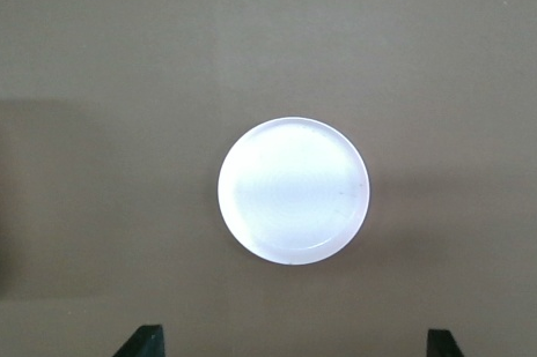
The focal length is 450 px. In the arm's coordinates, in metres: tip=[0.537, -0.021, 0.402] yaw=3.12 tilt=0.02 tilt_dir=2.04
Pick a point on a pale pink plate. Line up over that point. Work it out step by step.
Pale pink plate: at (293, 191)
Where the gripper would land: (313, 180)
Gap right in the image ≈ -0.026 m
Gap up in the image ≈ -0.014 m
Image right, in the arm's axes = (cos(yaw), sin(yaw)) = (cos(3.12), sin(3.12)) = (-1.000, 0.022)
Image up, in the arm's axes = (-sin(yaw), cos(yaw)) = (-0.022, -1.000)
Move = gap right × image right + gap up × image up = -0.026 × (-1.000, 0.022) + (-0.014) × (-0.022, -1.000) = (0.026, 0.013) m
Goal = tip + move = (0.537, -0.021) + (0.026, 0.013) = (0.563, -0.008) m
Distance to move = √(0.026² + 0.013²) = 0.029 m
Lined up before the move (within 0.02 m)? 0.029 ≥ 0.02, so no
